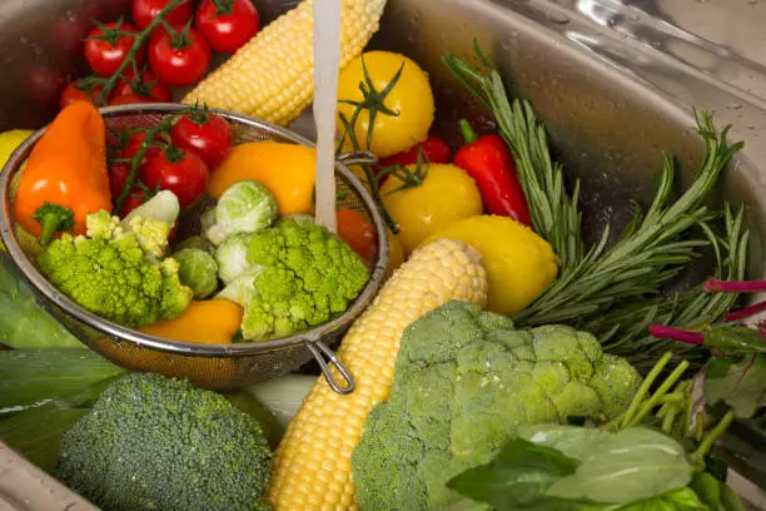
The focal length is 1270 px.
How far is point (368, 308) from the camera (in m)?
0.635
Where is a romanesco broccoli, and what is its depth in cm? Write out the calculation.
Position in the image: (115, 273)
Endpoints: (49, 246), (188, 303)
Apparent size = sqrt((188 - 49)^2 + (303 - 246)^2) = 150 px
Real size: about 7.0 cm
Depth = focal length * real size / apparent size = 1270 * 7.0 / 150 = 59.3 cm
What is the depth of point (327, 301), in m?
0.616
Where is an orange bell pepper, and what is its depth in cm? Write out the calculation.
Position in the image: (65, 174)
Endpoints: (40, 243), (91, 104)
Apparent size = sqrt((91 - 40)^2 + (243 - 104)^2) = 148 px
Real size: about 7.2 cm
Depth = focal length * real size / apparent size = 1270 * 7.2 / 148 = 61.8 cm
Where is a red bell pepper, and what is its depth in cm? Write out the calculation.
Position in the image: (493, 174)
Endpoints: (461, 120), (525, 224)
Apparent size = sqrt((525 - 461)^2 + (224 - 120)^2) = 122 px
Real size: about 7.1 cm
Depth = focal length * real size / apparent size = 1270 * 7.1 / 122 = 73.9 cm
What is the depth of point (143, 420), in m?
0.566
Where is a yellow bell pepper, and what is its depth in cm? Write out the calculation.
Position in the image: (270, 173)
Endpoints: (214, 169), (313, 178)
Apparent size = sqrt((313 - 214)^2 + (178 - 169)^2) = 99 px
Real size: about 5.3 cm
Depth = focal length * real size / apparent size = 1270 * 5.3 / 99 = 68.0 cm
